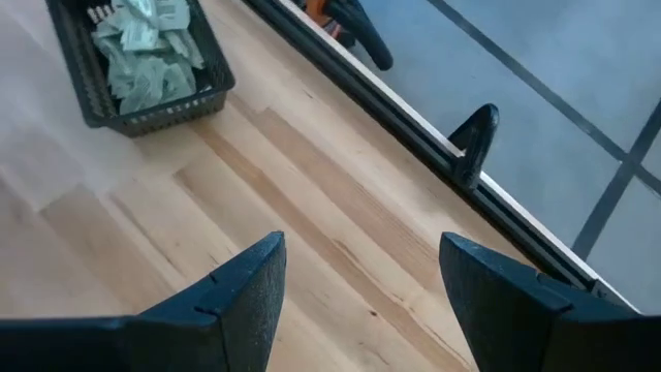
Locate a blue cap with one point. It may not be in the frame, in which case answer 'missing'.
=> missing
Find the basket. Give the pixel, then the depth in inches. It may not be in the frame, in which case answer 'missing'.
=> 155,114, 10.3 inches
